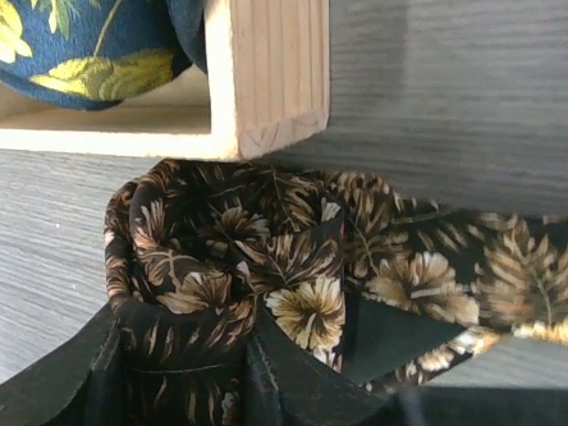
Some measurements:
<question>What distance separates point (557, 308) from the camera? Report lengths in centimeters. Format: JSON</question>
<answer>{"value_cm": 13.8}</answer>
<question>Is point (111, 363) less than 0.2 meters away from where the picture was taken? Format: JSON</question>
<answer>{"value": true}</answer>
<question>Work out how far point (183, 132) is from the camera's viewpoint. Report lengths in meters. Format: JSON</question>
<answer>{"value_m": 0.130}</answer>
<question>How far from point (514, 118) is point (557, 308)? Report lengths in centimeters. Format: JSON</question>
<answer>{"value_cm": 4.5}</answer>
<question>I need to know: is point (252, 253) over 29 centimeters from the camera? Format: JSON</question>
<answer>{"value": false}</answer>
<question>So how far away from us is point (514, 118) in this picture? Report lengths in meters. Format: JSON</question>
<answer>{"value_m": 0.142}</answer>
